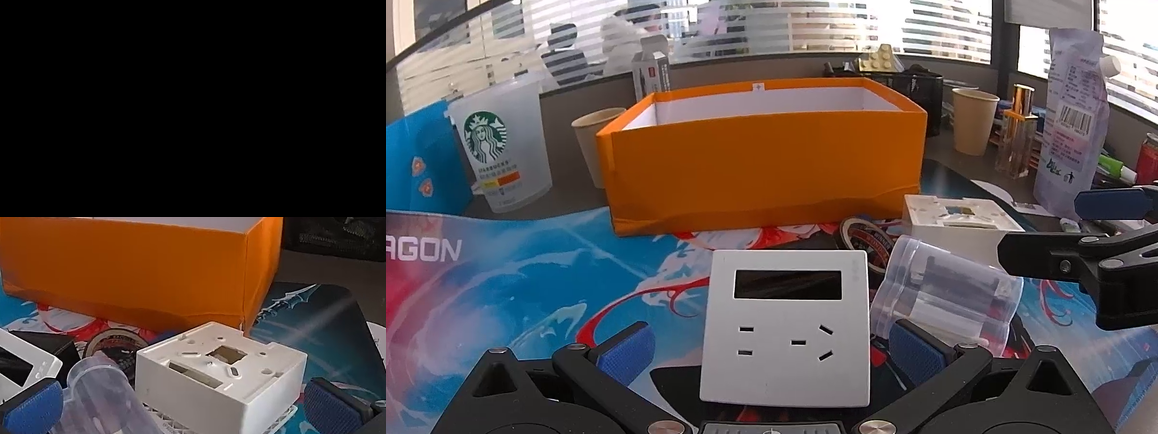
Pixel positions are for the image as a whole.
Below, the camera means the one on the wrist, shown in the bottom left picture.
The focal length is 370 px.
Operator: What's the grasp width for the junction box @ (220,375)?
Robot: About 103 mm.
Operator: So how far away from us is the junction box @ (220,375) in this picture?
Robot: About 212 mm.
Operator: Measure the straight-line distance from the junction box @ (220,375) to the jar @ (115,425).
Robot: About 67 mm.
